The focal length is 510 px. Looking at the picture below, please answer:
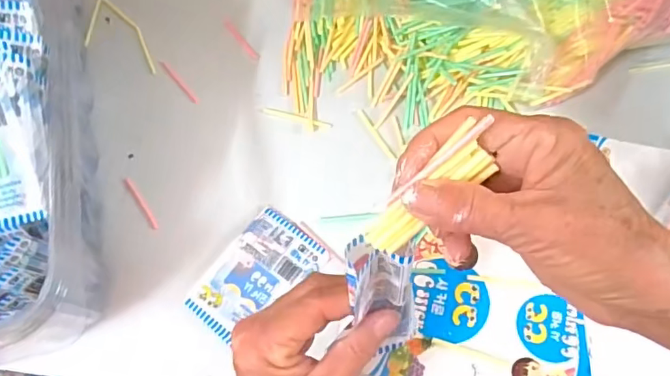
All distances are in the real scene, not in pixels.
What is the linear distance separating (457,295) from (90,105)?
376mm

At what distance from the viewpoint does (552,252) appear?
20.4 centimetres

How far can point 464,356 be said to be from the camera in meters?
0.386

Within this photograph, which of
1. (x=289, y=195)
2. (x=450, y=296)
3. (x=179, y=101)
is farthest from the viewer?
(x=179, y=101)

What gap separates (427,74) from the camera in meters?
0.475

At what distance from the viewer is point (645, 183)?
17.42 inches

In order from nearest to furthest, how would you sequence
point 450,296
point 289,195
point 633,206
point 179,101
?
point 633,206 → point 450,296 → point 289,195 → point 179,101

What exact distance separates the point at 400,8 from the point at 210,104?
203 millimetres

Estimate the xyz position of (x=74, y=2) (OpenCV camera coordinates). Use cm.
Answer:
(-26.6, -19.0, 52.4)

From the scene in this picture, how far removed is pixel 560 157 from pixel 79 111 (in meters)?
0.428

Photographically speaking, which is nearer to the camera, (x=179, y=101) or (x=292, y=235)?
(x=292, y=235)

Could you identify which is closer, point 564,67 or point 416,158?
point 416,158

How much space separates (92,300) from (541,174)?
345 millimetres

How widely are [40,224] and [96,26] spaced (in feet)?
0.884

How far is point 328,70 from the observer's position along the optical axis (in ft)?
1.623

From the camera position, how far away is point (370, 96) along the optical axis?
0.482 metres

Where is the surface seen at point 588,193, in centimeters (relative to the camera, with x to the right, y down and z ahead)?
(10.2, 0.2, 20.8)

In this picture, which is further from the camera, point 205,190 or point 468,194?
point 205,190

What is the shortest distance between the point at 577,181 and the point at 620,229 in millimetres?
25

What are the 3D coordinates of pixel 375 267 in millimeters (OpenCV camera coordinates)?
(20, 39, 249)

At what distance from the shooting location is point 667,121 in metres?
0.460

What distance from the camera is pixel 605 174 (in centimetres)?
21.1

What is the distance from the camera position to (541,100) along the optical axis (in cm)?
46.2
